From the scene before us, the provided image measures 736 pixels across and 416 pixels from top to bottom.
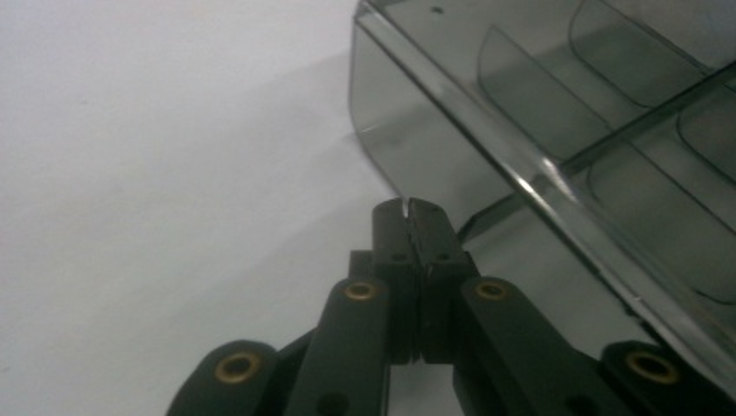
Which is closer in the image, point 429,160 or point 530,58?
point 429,160

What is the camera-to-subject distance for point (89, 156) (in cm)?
12.3

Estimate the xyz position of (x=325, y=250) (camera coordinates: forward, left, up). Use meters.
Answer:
(0.116, 0.013, -0.013)

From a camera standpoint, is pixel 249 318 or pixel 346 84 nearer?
pixel 249 318

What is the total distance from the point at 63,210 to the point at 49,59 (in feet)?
0.230

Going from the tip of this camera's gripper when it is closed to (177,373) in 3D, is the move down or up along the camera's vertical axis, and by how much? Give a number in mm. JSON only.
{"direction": "down", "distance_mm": 35}

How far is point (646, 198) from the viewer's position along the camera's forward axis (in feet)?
0.454

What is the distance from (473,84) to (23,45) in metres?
0.176

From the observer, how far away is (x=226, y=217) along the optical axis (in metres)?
0.118

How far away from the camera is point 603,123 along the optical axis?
0.156 meters

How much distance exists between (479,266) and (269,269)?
0.210 feet

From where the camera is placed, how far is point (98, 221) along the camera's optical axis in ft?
0.369

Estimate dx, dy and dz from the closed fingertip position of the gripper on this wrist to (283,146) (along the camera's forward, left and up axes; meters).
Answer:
(0.021, 0.040, 0.030)

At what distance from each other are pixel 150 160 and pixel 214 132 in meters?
0.023

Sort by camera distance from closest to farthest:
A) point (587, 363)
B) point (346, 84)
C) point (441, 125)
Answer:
point (587, 363)
point (441, 125)
point (346, 84)

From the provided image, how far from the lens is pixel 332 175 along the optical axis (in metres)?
0.130

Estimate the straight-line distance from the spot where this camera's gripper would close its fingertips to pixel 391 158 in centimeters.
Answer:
2.5

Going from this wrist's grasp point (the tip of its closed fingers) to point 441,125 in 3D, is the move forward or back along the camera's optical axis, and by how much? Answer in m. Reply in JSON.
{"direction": "back", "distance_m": 0.022}

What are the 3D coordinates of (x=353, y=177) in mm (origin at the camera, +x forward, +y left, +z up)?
(131, 5, 11)

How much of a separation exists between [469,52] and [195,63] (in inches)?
4.31

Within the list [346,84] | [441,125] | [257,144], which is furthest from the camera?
[346,84]

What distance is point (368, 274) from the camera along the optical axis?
80 mm

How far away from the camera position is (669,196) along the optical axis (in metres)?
0.140

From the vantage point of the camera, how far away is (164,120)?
0.134 metres

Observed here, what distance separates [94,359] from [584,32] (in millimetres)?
231

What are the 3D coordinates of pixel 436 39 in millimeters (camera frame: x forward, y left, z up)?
(132, -24, 59)

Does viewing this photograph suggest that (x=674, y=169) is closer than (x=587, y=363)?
No
